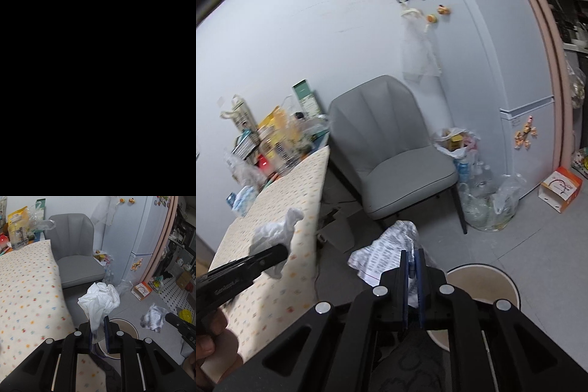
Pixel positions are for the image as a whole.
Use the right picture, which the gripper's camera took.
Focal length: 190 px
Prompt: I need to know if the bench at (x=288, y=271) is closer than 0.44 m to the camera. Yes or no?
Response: yes

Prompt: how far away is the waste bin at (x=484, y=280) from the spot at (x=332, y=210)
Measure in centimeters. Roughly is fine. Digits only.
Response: 108

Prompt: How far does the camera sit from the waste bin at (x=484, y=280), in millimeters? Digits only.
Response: 437

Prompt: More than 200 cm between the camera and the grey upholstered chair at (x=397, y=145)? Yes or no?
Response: no

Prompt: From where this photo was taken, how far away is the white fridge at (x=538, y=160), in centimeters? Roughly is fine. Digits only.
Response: 79

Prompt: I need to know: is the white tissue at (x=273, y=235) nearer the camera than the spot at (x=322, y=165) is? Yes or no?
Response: yes

